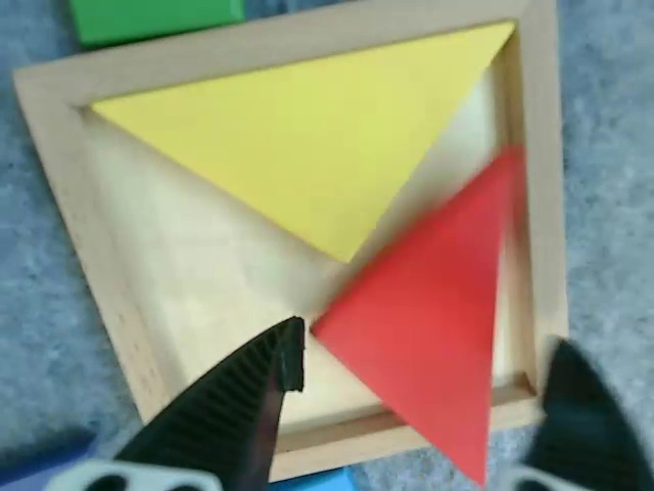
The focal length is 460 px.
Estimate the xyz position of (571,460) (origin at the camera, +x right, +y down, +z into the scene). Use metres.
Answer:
(0.039, 0.035, 0.076)

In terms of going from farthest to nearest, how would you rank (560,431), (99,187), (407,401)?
(407,401)
(99,187)
(560,431)

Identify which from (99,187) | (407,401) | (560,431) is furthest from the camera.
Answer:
(407,401)

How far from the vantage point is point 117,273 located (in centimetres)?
10.8

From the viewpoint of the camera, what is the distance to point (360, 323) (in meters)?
0.117

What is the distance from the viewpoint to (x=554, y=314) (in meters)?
0.126

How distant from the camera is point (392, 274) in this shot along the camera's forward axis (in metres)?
0.114

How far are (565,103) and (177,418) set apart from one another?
0.376 feet

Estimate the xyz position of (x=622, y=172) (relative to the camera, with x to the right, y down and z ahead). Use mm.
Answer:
(77, -20, 125)

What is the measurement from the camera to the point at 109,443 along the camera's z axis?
0.134 m

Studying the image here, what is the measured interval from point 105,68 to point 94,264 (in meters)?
0.043

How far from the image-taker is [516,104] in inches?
4.31

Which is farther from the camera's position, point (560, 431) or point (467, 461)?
point (467, 461)

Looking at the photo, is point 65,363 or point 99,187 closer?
point 99,187

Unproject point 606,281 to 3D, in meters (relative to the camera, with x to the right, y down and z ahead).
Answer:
(0.078, 0.010, 0.135)

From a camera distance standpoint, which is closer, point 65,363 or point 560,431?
point 560,431

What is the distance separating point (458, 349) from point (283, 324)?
1.85 inches

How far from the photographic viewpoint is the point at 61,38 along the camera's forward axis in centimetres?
10.0

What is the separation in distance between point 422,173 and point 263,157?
0.040 meters

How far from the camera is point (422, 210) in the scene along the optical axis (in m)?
0.120

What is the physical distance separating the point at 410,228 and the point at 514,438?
83 mm

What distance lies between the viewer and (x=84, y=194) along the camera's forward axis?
10.2 cm

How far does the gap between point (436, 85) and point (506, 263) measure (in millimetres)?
52
